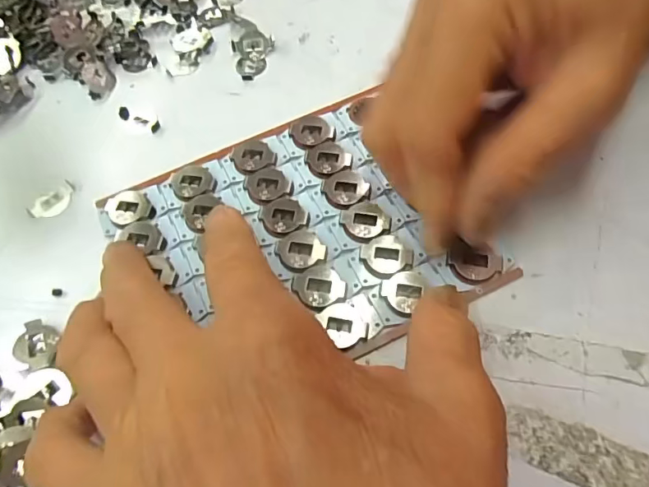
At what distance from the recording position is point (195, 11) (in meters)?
0.275

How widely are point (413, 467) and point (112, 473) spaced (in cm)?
7.4

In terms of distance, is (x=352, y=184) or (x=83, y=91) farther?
(x=83, y=91)

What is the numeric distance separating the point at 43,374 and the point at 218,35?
19.4 centimetres

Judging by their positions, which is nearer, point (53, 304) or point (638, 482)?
point (638, 482)

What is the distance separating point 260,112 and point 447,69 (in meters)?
0.113

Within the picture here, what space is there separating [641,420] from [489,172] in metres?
0.101

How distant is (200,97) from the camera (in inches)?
9.75

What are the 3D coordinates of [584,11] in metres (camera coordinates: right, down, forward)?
(0.083, -0.074, 0.150)

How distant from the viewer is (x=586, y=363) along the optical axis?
174 millimetres

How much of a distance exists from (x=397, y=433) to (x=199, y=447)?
0.044 m

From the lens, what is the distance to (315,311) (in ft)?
0.603

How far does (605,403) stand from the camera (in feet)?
0.548

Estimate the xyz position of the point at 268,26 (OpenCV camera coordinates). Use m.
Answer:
(-0.032, -0.123, 0.267)

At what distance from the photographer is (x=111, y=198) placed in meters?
0.214

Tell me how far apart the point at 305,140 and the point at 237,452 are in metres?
0.153

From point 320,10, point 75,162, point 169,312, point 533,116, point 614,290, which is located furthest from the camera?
point 320,10

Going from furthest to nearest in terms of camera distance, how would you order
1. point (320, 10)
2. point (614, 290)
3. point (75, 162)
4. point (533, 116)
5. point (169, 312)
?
point (320, 10) → point (75, 162) → point (614, 290) → point (533, 116) → point (169, 312)

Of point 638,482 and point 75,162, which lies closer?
point 638,482

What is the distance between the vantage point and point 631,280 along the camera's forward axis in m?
0.187

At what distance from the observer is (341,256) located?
0.197 metres

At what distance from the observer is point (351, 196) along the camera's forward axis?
0.205m

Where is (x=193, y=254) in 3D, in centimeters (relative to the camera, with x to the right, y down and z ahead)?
(-5.6, 0.5, 20.2)
